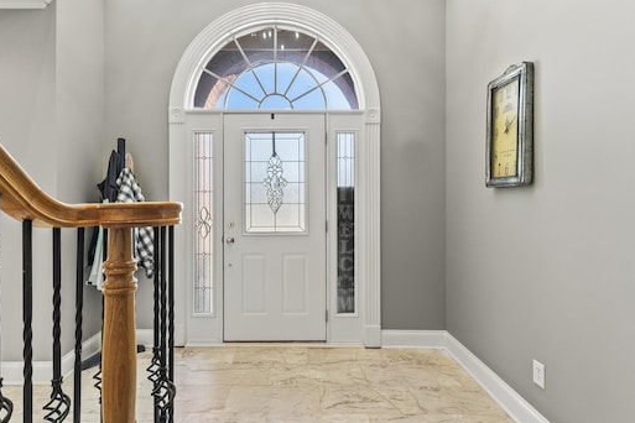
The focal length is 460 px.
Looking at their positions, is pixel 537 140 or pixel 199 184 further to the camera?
pixel 199 184

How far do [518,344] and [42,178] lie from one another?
3.01 metres

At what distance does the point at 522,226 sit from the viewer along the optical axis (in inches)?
98.2

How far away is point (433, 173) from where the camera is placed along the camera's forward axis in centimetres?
369

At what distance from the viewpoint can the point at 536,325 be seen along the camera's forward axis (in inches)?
93.5

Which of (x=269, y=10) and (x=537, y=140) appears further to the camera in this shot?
(x=269, y=10)

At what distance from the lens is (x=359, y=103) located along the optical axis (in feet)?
12.2

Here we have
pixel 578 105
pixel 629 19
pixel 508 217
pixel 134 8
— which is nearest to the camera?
pixel 629 19

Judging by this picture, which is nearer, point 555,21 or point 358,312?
point 555,21

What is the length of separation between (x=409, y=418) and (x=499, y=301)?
86 cm

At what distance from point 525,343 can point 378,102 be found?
6.73ft

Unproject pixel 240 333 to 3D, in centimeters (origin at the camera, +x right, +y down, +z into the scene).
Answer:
(-62, 99, 372)

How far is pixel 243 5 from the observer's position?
3592 millimetres

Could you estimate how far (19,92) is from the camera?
286 cm

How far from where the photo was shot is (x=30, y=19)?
2.82 meters

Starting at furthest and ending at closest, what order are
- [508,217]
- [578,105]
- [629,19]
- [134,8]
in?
[134,8]
[508,217]
[578,105]
[629,19]

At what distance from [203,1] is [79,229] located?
121 inches

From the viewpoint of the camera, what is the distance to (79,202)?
3.12m

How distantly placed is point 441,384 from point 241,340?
1575 millimetres

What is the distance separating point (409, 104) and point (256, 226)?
61.9 inches

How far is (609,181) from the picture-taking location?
71.3 inches

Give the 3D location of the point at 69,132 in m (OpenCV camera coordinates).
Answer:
(-1.68, -0.53, 3.03)

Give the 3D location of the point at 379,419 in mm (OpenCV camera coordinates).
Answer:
(332, 1127, 2531)
